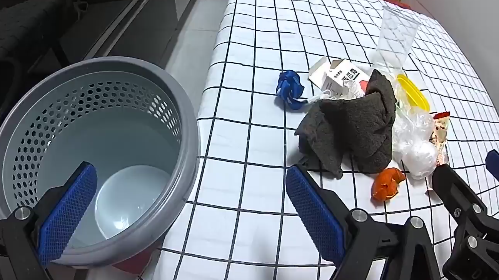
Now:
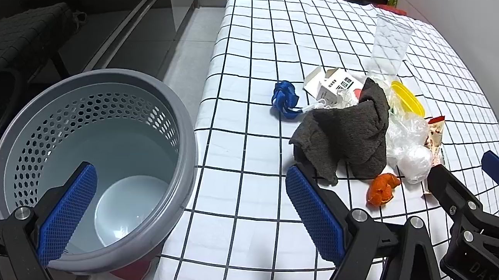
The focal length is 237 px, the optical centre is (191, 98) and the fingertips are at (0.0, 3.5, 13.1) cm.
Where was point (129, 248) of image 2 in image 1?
[130, 242]
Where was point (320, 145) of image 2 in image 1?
[326, 137]
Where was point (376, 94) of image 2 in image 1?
[383, 86]
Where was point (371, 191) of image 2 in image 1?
[376, 185]
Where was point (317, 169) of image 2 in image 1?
[322, 162]
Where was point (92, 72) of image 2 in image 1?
[93, 59]
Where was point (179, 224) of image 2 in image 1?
[180, 216]
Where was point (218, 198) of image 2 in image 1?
[221, 190]
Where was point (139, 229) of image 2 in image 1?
[139, 221]
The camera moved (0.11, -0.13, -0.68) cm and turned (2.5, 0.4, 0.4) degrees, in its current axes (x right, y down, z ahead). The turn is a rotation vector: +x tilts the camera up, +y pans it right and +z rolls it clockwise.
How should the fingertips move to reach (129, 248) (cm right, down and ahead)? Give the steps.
In image 1: (130, 242)
Lens distortion: too large to triangulate
Depth by eye ≈ 15.7 cm
Right of the camera ≈ -5.0 cm
Down from the camera ≈ 12.0 cm
Offset = (right, down, depth) − fingertips = (-5.0, 12.0, 15.7) − (0.0, 3.5, 13.1) = (-5.0, 8.5, 2.6) cm
Between the fingers? no
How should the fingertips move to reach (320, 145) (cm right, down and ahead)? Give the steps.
In image 1: (326, 137)
Lens distortion: too large to triangulate
Depth by eye ≈ 19.9 cm
Right of the camera ≈ 12.3 cm
Down from the camera ≈ 4.5 cm
Offset = (right, down, depth) − fingertips = (12.3, 4.5, 19.9) − (0.0, 3.5, 13.1) = (12.3, 1.0, 6.8) cm
Between the fingers? no
